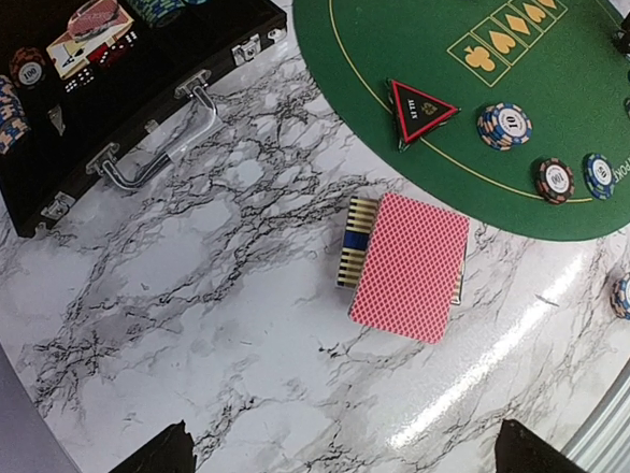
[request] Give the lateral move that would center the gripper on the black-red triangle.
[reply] 6.5 centimeters to the right
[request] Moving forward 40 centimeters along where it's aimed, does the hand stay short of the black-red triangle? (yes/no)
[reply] no
